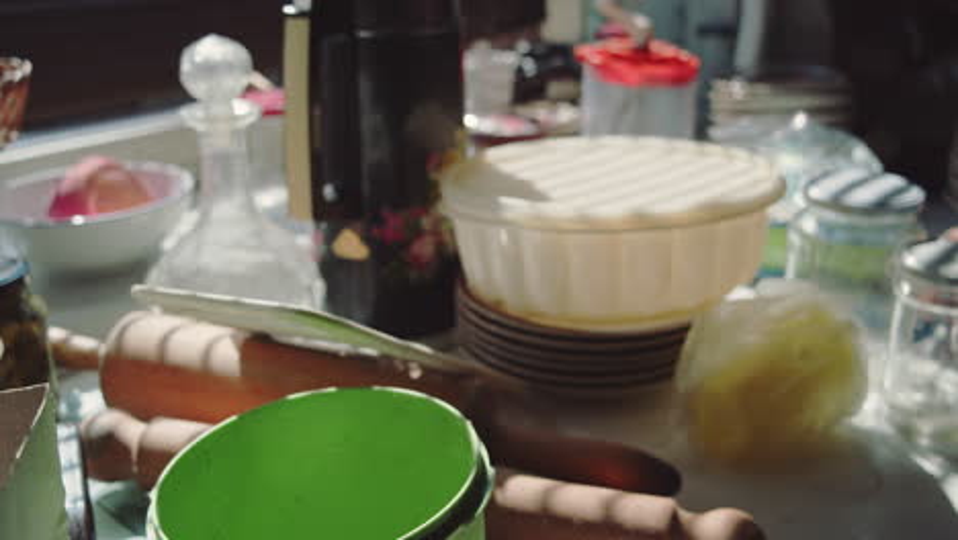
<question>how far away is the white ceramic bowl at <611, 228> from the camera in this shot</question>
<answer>Roughly 0.980 m from the viewpoint.</answer>
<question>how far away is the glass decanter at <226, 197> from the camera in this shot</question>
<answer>Roughly 1.169 m from the viewpoint.</answer>
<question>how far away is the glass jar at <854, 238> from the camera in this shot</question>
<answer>Roughly 1.085 m from the viewpoint.</answer>
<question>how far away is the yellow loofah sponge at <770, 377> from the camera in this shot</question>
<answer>Roughly 0.951 m from the viewpoint.</answer>
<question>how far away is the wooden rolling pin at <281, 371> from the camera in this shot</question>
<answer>Roughly 0.948 m from the viewpoint.</answer>
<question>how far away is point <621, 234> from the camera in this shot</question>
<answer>Roughly 0.983 m from the viewpoint.</answer>
